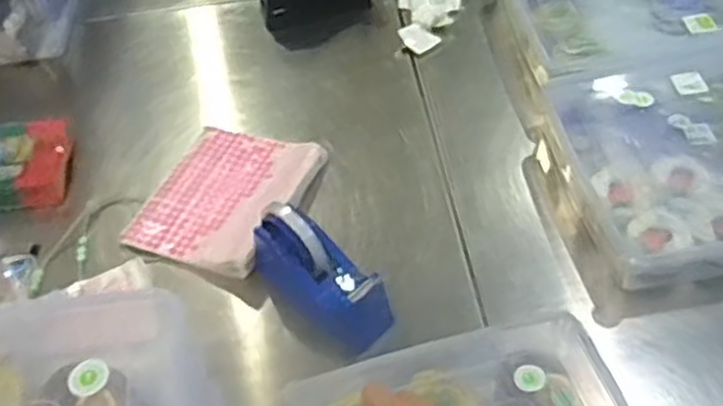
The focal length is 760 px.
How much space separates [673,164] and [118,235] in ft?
2.044

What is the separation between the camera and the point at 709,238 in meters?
0.754

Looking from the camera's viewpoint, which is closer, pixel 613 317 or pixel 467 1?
pixel 613 317

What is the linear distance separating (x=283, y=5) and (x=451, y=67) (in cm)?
30.0

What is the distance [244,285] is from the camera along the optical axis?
2.698 feet

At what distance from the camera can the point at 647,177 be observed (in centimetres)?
80.6

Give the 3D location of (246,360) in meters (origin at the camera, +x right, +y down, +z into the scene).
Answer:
(-0.118, 0.161, 0.780)

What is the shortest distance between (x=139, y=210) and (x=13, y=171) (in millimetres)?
160

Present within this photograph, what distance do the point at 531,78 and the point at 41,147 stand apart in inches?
24.02

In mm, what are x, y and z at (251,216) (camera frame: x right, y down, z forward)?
(-125, 15, 875)

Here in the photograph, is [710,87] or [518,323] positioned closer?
[518,323]

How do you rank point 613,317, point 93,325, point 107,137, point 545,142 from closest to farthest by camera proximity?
point 93,325, point 613,317, point 545,142, point 107,137

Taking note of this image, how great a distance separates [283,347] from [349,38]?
539 millimetres

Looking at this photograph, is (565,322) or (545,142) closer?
(565,322)

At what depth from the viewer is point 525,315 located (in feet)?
2.520

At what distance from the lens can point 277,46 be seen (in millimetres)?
1178

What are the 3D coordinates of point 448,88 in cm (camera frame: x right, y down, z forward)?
(11.4, -15.0, 100.1)

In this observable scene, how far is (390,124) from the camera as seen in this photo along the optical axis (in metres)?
1.141

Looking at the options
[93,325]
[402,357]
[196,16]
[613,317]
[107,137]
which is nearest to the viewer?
[93,325]

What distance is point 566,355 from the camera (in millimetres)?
711

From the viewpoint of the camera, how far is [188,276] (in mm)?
826

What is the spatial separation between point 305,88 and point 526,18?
1.163 feet

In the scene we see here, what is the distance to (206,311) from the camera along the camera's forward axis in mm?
801
